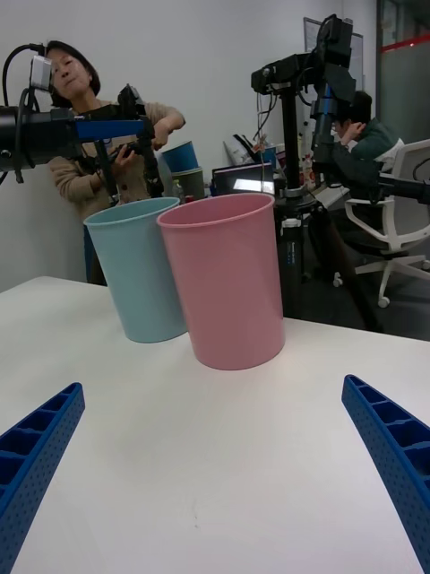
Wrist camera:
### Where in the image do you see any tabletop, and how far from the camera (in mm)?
(x=223, y=448), 377 mm

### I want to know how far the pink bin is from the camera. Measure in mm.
440

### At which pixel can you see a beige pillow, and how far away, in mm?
not in frame

